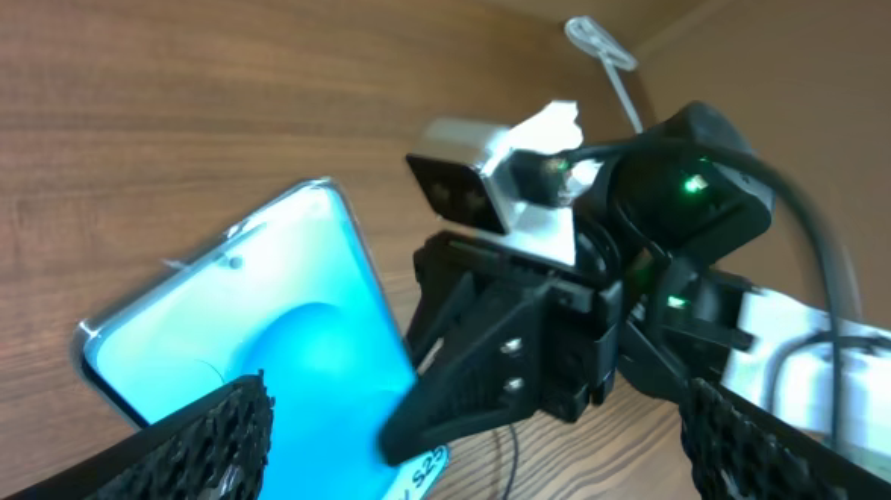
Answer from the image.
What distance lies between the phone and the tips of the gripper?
6.5 cm
